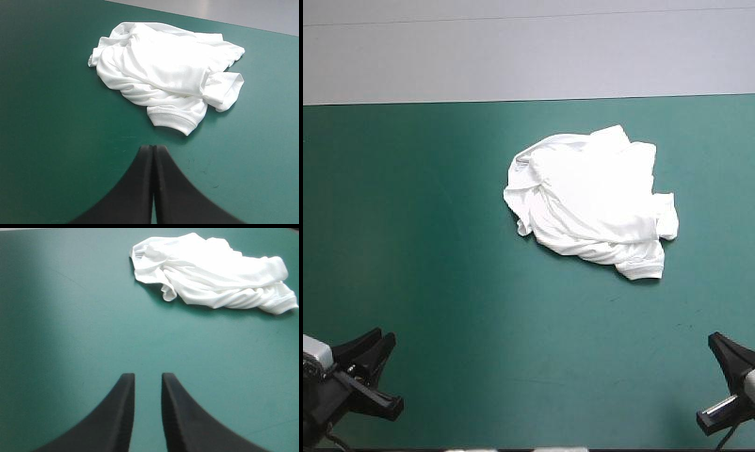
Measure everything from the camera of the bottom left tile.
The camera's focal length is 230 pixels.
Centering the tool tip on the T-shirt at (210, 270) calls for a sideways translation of 5 inches right.
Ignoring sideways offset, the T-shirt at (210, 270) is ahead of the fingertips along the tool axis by 16 inches.
